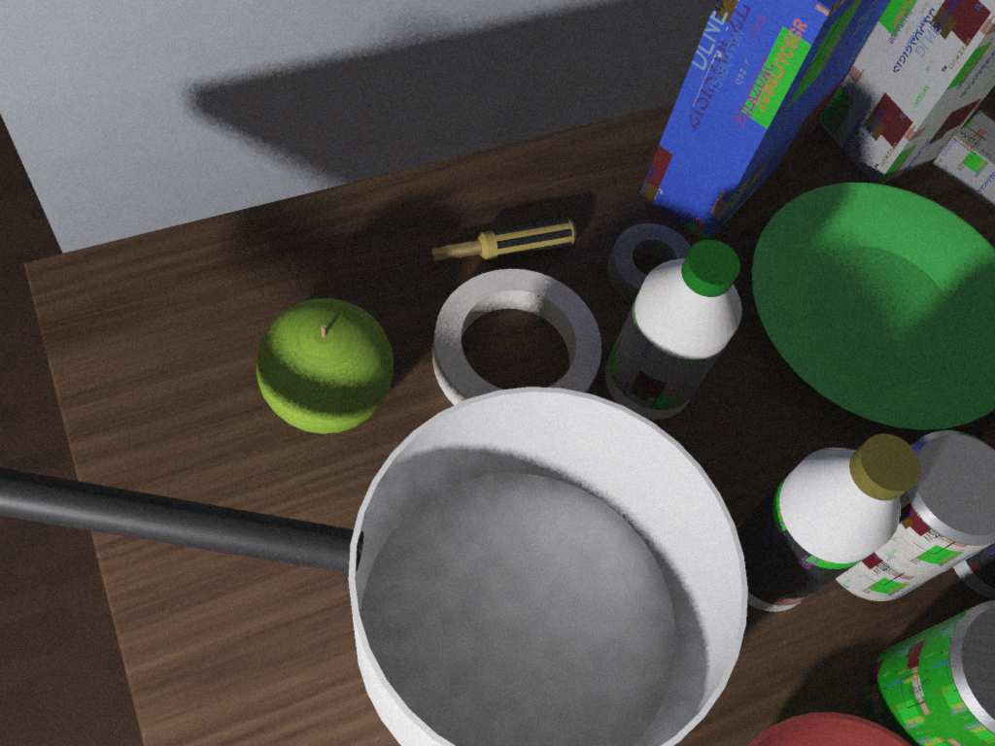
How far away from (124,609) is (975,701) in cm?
45.8

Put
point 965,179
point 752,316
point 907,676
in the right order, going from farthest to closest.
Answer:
point 965,179 → point 752,316 → point 907,676

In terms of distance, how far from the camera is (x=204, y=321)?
68.3 cm

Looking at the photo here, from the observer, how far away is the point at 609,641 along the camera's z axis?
2.017ft

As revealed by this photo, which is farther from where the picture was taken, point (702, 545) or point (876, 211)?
point (876, 211)

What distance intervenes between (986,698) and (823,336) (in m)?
0.286

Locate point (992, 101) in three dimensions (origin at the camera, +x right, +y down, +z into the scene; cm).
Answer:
(41.2, -22.6, 86.4)

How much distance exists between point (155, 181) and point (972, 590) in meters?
0.862

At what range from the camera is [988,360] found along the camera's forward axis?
0.727 meters

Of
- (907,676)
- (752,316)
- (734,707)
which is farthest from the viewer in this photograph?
(752,316)

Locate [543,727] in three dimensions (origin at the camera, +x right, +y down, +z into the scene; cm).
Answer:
(2.6, 20.0, 58.8)

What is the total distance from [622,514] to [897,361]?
238 millimetres

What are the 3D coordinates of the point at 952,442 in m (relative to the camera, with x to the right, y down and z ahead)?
(0.249, 0.038, 0.568)

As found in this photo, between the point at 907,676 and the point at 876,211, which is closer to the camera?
the point at 907,676

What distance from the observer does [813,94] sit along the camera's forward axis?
71.1cm

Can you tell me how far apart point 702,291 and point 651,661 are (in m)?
0.219

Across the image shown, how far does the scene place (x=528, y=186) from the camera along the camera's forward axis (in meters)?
0.766

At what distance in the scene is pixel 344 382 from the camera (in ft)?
1.971

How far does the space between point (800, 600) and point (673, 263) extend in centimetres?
21.5

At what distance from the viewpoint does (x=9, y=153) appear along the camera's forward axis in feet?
5.094

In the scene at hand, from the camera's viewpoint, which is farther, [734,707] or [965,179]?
[965,179]

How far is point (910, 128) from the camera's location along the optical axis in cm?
75.0

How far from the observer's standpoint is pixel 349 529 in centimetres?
51.7
